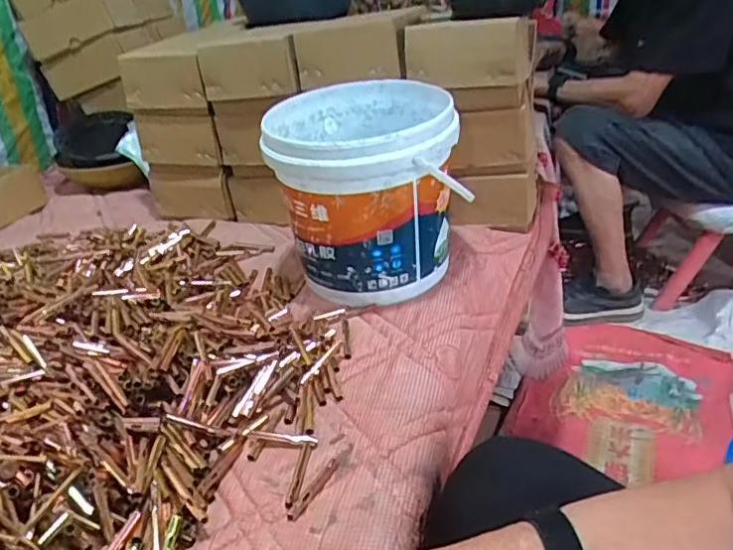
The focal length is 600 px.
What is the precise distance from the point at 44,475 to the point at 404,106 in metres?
0.530

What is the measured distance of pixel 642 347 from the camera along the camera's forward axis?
1.318 meters

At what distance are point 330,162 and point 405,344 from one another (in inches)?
7.71

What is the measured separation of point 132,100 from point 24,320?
14.63 inches

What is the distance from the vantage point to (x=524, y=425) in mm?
1127

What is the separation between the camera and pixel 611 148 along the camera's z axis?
48.10 inches

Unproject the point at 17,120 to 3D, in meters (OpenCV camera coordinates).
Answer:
(-0.645, -0.285, 1.110)

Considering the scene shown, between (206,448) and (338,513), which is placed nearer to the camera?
(338,513)

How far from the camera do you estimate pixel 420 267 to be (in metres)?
0.668

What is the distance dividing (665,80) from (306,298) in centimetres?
95.2

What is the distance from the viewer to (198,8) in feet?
5.044

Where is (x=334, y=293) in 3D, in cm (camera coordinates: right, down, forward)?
(-3.6, 2.1, 67.8)

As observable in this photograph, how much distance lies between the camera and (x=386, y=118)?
0.739 m

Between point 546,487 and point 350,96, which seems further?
point 350,96

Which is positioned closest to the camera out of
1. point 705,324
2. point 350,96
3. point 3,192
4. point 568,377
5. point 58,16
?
point 350,96

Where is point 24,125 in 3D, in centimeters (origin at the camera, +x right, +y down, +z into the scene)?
(-64.0, -28.0, 112.4)

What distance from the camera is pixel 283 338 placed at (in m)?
0.609

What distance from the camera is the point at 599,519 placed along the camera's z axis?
355 mm

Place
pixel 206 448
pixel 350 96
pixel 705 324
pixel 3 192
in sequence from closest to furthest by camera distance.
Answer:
pixel 206 448, pixel 350 96, pixel 3 192, pixel 705 324

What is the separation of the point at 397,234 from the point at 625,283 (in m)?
0.968

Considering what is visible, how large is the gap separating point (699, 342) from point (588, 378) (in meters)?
0.304

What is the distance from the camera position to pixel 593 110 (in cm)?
125.7

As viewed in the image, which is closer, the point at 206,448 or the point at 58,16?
the point at 206,448
